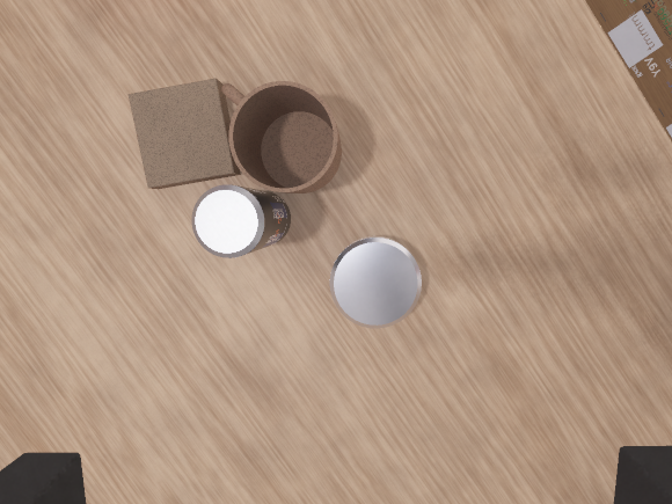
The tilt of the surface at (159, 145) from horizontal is 0°.
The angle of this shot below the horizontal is 84°.
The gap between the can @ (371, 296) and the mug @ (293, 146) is 5.9 cm.
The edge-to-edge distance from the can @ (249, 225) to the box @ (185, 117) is 2.1 cm.
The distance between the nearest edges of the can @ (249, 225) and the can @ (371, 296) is 5.4 cm.
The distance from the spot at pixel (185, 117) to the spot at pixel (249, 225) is 16.5 cm.
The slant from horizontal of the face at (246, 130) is 89°.
